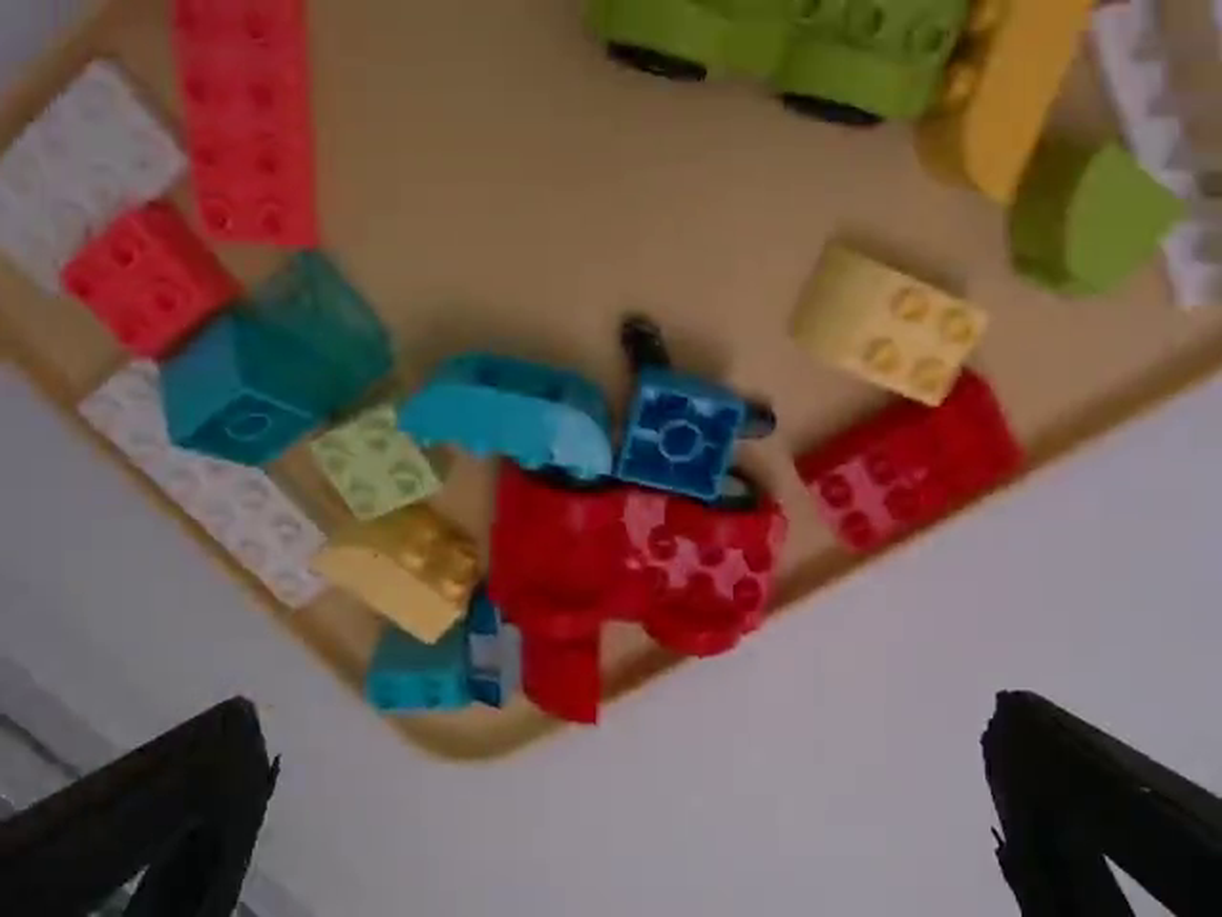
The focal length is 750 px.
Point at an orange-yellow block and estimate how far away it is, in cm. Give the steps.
Position in the image: (1011, 92)
Opposite edges: (953, 60), (1051, 104)
Size in pixels = √((1051 − 953)² + (104 − 60)²) = 107 px
Physical size ≈ 2.7 cm
Depth = focal length × physical size / size in pixels = 750 × 2.7 / 107 = 18.9 cm
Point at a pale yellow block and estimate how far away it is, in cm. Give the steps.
Position in the image: (892, 321)
Opposite edges: (804, 291), (965, 363)
Size in pixels = √((965 − 804)² + (363 − 291)²) = 176 px
Physical size ≈ 5.3 cm
Depth = focal length × physical size / size in pixels = 750 × 5.3 / 176 = 22.6 cm
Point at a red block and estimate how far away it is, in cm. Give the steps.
Position in the image: (911, 465)
Opposite edges: (823, 511), (1002, 411)
Size in pixels = √((1002 − 823)² + (511 − 411)²) = 205 px
Physical size ≈ 6.3 cm
Depth = focal length × physical size / size in pixels = 750 × 6.3 / 205 = 23.0 cm
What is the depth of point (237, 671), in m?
0.296
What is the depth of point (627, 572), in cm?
24.1
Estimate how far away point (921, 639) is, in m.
0.293
